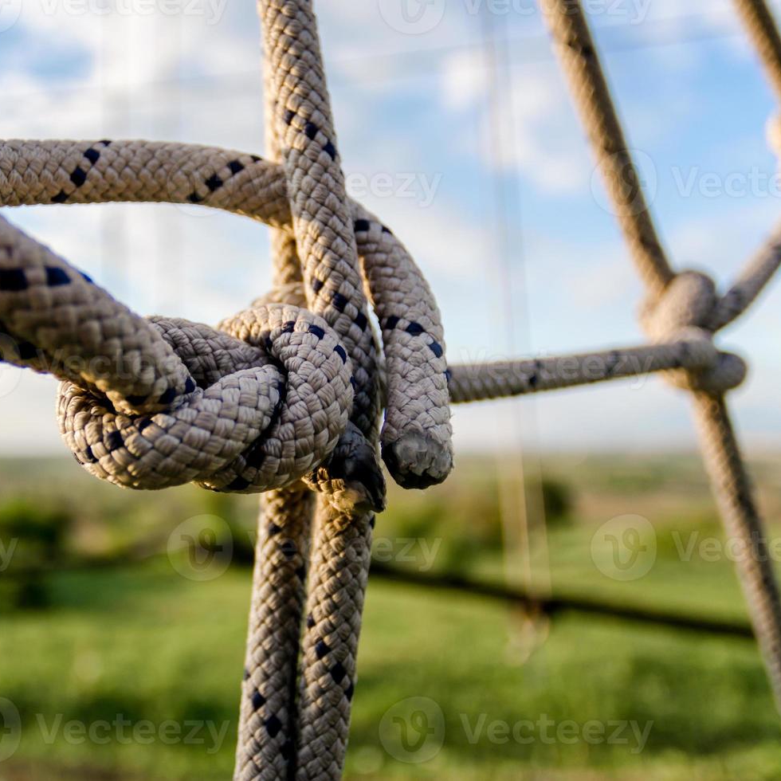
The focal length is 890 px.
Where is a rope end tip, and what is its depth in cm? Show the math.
Position in the image: (417, 461)
Edges: (382, 454), (450, 465)
Size in pixels = sqrt((450 - 382)**2 + (465 - 454)**2) = 69 px
Real size ~ 1.4 cm
Distance = focal length * real size / size in pixels = 890 * 1.4 / 69 = 18.1 cm
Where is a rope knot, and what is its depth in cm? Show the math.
Position in the image: (224, 408)
Edges: (72, 451), (351, 370)
Size in pixels = sqrt((351 - 72)**2 + (451 - 370)**2) = 291 px
Real size ~ 5.8 cm
Distance = focal length * real size / size in pixels = 890 * 5.8 / 291 = 17.7 cm
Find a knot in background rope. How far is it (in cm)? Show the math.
Position in the image: (693, 334)
Edges: (671, 281), (718, 393)
Size in pixels = sqrt((718 - 671)**2 + (393 - 281)**2) = 121 px
Real size ~ 4.6 cm
Distance = focal length * real size / size in pixels = 890 * 4.6 / 121 = 33.8 cm
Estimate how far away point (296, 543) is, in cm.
21.3
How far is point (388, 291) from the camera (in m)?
0.21
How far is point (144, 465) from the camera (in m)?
0.17
